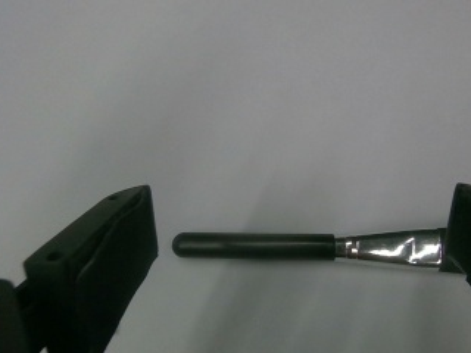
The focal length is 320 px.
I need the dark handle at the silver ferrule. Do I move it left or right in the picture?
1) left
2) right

2) right

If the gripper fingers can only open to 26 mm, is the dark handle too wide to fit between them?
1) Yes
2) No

2) No

